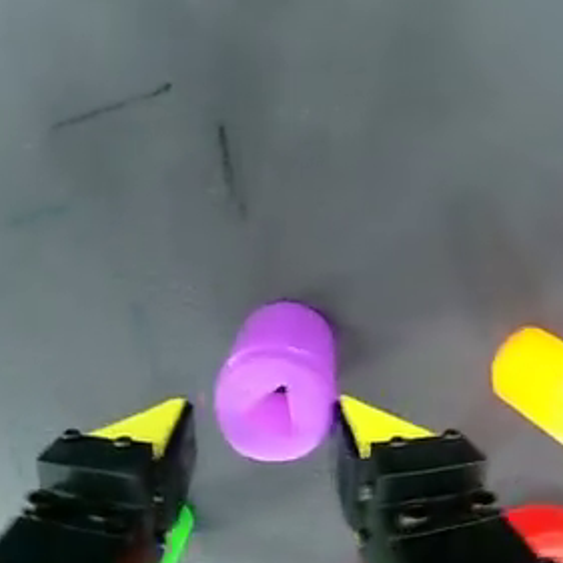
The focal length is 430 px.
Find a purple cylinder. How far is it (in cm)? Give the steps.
Position in the image: (275, 385)
Edge pixels: (217, 380), (335, 380)
Size in the image = 335 - 217 = 118 px
Real size ≈ 3.0 cm
Depth = focal length * real size / size in the image = 430 * 3.0 / 118 = 10.9 cm
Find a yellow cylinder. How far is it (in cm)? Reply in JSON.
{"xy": [547, 379], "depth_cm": 11.1}
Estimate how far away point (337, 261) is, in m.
0.146
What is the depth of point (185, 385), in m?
0.155
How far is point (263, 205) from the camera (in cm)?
14.7
